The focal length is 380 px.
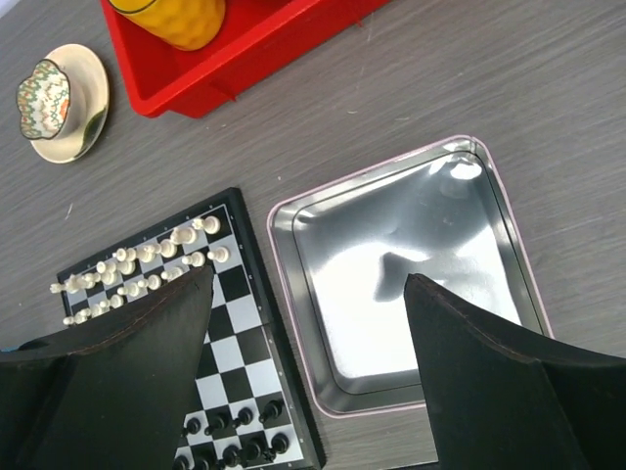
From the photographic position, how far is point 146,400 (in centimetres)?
9.3

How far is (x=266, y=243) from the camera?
1.279ft

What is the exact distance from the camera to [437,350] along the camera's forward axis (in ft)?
0.36

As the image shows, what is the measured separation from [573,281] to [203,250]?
13.08 inches

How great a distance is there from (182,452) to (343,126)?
374mm

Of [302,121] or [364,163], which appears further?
[302,121]

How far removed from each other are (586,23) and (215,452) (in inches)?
19.83

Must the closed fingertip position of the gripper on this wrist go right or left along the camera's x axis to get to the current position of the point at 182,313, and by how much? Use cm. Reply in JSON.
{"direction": "left", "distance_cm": 3.8}

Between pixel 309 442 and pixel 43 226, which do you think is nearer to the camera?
pixel 309 442

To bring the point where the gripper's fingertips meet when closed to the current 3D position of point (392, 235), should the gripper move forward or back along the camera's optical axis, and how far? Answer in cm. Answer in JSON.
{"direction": "forward", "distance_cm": 19.2}

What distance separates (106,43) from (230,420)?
474 millimetres

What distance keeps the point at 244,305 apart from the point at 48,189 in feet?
1.14

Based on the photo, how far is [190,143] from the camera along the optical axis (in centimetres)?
42.8

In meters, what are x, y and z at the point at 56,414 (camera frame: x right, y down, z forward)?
(-0.042, 0.029, 0.061)

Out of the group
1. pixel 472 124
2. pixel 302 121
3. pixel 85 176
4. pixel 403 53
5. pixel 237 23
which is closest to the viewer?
pixel 472 124

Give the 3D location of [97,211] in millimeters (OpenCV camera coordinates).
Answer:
(-273, -30, 478)

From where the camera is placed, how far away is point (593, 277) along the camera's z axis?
287 mm

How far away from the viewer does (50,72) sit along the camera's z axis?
474 mm

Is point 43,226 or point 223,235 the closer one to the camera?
point 223,235

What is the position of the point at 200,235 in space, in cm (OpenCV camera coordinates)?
(-11.9, 0.1, 40.0)

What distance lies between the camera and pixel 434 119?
333 mm

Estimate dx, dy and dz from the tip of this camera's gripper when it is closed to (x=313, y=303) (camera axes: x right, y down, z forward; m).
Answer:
(0.002, 0.047, 0.216)

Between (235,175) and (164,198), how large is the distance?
0.318 feet

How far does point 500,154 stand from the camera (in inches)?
12.31

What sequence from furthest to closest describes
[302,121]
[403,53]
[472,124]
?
[302,121] > [403,53] > [472,124]

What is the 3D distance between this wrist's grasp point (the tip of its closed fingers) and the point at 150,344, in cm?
6.7

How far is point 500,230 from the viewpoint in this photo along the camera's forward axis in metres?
0.31
